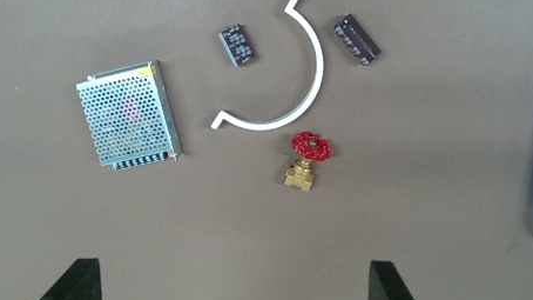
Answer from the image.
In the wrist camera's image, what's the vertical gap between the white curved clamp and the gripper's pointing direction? 1.4 centimetres up.
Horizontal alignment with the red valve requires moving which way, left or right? Right.
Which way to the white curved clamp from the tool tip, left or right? Right.
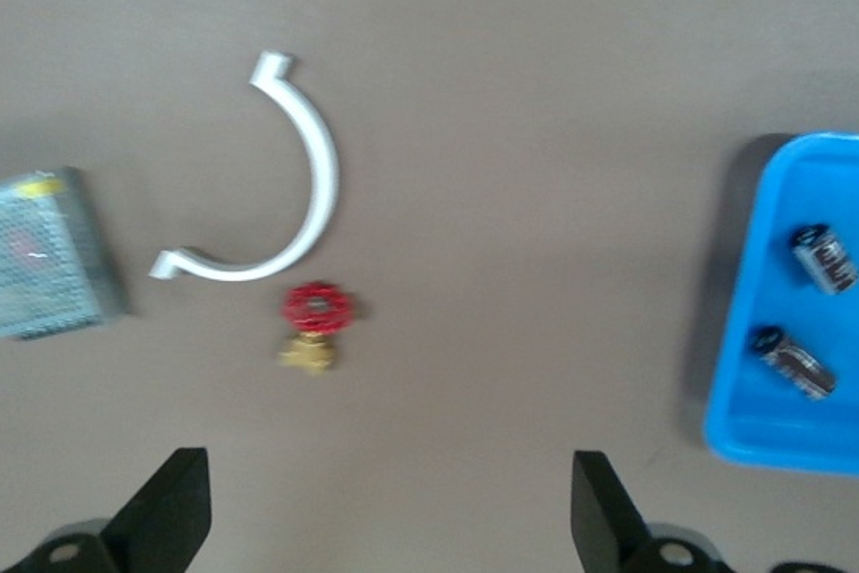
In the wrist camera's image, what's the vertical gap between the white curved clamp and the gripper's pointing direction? 15.8 centimetres up.
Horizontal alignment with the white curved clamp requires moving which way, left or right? Left.
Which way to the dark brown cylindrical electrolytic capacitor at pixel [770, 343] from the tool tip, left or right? Right.
